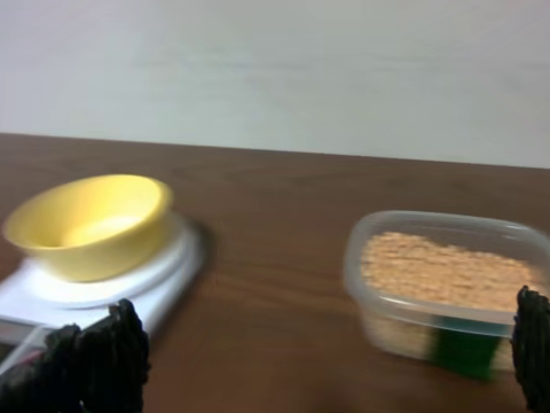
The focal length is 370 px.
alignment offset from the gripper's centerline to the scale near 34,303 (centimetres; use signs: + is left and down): [23.8, 13.1]
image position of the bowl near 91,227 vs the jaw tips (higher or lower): higher
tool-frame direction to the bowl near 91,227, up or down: down
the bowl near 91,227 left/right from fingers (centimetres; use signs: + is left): 22.4
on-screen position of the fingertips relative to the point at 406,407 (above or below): above
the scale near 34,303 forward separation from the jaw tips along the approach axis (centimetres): 17.1
